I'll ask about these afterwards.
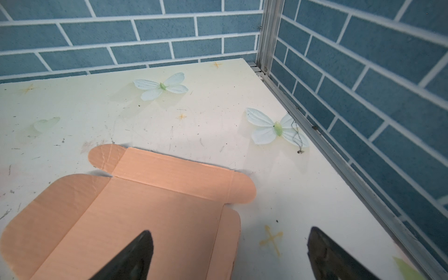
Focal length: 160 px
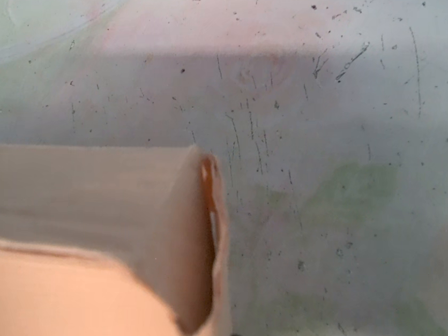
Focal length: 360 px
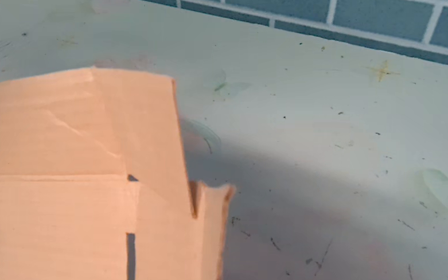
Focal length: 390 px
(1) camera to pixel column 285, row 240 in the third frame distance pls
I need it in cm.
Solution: 24.8 cm.
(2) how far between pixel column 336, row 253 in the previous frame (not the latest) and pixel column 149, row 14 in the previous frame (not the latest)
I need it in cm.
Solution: 21.5 cm or so.
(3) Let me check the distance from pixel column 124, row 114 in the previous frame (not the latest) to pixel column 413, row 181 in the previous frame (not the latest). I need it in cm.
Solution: roughly 18.8 cm
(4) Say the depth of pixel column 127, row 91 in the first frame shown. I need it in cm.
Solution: Roughly 31.3 cm.
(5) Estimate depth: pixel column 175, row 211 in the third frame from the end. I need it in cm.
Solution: I'd estimate 17.2 cm.
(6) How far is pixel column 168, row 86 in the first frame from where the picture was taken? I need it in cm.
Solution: Roughly 32.5 cm.
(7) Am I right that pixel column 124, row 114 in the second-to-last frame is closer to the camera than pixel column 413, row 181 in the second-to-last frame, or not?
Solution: No.
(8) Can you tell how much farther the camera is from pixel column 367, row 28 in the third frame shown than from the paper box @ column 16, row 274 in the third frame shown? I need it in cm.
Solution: Pixel column 367, row 28 in the third frame shown is 26.5 cm farther back.
